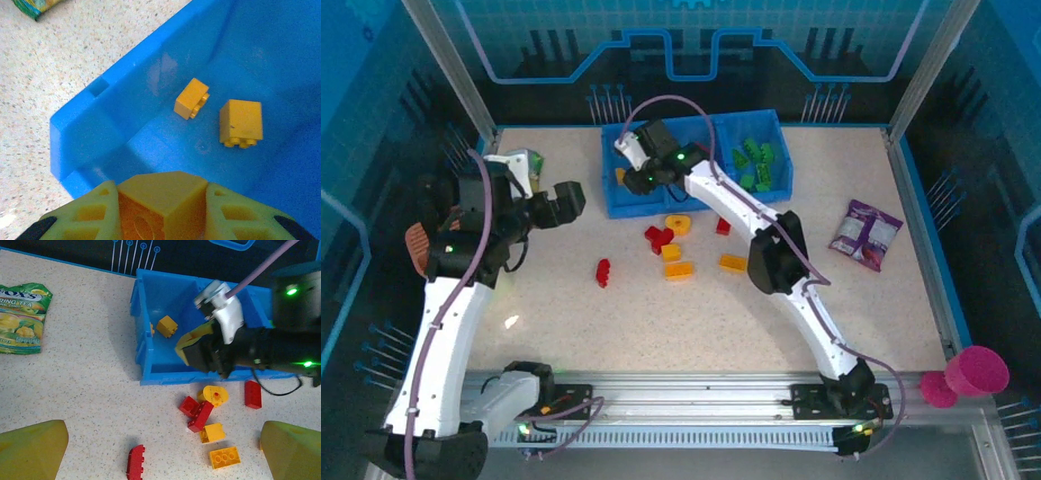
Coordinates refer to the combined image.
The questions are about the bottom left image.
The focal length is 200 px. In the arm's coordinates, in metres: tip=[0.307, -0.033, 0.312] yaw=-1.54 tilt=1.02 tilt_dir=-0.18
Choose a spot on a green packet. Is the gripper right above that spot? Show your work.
Green packet: pixel (20, 315)
Spot straight below the gripper: (109, 458)
Error right in the picture ≈ -0.211 m
Error up in the picture ≈ 0.247 m
Picture right, in the arm's axes = (cos(yaw), sin(yaw)) = (cos(-1.54), sin(-1.54)) = (0.031, -1.000)
Picture up, in the arm's axes = (-sin(yaw), cos(yaw)) = (1.000, 0.031)
Move = error right · picture right + error up · picture up = -0.211 · (0.031, -1.000) + 0.247 · (1.000, 0.031) = (0.240, 0.219) m
Goal = tip + move = (0.307, -0.033) + (0.240, 0.219) = (0.547, 0.186) m
Length of the move = √(0.240² + 0.219²) = 0.325 m
Lined up (within 0.02 m)? 0.325 ≥ 0.02, so no
